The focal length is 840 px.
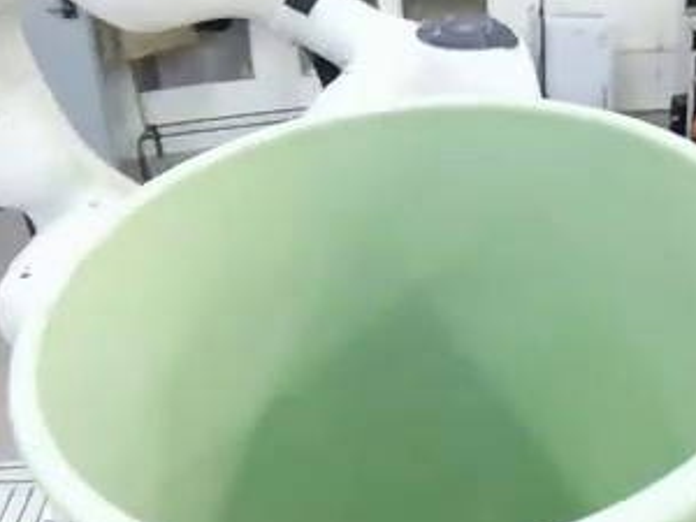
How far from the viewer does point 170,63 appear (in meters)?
4.04

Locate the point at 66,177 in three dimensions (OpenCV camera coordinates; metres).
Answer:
(-0.266, -0.081, 0.764)

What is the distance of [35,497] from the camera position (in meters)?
1.02

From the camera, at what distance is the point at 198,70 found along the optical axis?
4059 mm

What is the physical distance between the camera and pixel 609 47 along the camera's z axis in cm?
385.2

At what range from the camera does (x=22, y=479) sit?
1060 mm

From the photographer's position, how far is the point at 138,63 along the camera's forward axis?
403.8 centimetres

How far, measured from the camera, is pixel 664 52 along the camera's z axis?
4.02m

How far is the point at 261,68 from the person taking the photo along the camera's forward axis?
405.7 cm

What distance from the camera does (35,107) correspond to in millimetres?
737
